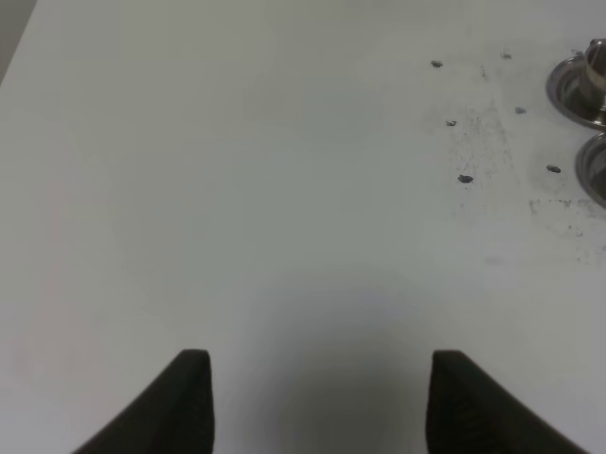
1. Is it the surface at [178, 189] or the surface at [180, 377] that's closer to the camera? Use a full sentence.
Of the surface at [178, 189] and the surface at [180, 377], the shallower in depth is the surface at [180, 377].
2. Checking: how far is the surface at [120, 269] from my camera right now? Give it in inches. A rough figure will do. Use a full sentence.
The surface at [120, 269] lies at roughly 16 in from the camera.
3. Is the surface at [530, 263] less than 8 in out from the lens?
no
4. The surface at [511, 48] vs the surface at [14, 331]: is the first one nearer the camera?
no
5. Estimate the real-world distance between the surface at [567, 377] and the surface at [511, 48]. Give it in inches. A rough figure will do. Use a full sentence.
In the real scene, the surface at [567, 377] and the surface at [511, 48] are separated by 13 in, point to point.
